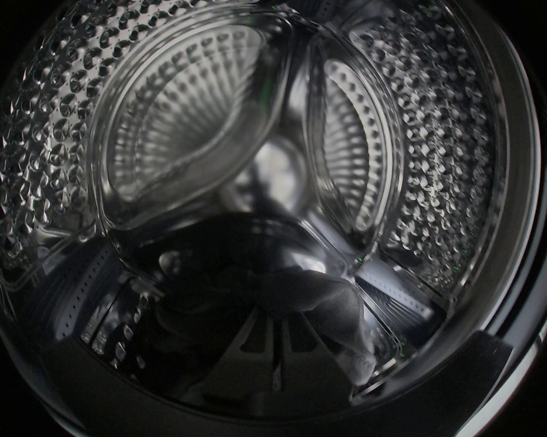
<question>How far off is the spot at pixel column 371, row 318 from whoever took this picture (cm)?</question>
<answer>The depth is 19 centimeters.</answer>
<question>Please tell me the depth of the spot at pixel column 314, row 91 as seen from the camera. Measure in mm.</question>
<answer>134 millimeters or so.</answer>
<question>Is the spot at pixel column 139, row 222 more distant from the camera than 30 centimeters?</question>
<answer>no</answer>
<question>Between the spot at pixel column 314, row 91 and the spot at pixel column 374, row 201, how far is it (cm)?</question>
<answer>Best guess: 23 centimeters.</answer>
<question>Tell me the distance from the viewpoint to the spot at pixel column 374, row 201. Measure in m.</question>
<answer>The spot at pixel column 374, row 201 sits about 0.26 meters away.</answer>
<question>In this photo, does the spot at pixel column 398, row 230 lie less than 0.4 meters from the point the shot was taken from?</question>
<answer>yes</answer>
